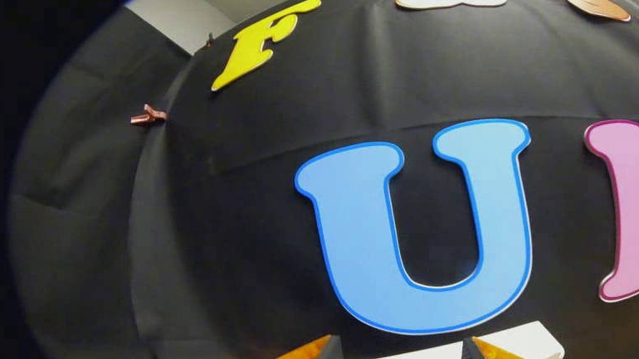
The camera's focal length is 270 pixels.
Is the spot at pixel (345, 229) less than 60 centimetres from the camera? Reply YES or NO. YES
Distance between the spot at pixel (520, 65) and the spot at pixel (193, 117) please Roughly 66.6 centimetres.
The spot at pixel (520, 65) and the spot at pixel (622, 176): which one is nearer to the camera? The closer one is the spot at pixel (622, 176).
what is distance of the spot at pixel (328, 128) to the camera Approximately 39.9 centimetres.
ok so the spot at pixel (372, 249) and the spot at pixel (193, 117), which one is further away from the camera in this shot Farther: the spot at pixel (193, 117)
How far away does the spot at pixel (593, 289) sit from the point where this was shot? 17.9 centimetres.
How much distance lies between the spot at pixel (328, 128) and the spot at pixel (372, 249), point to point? Estimated: 21.0 centimetres.
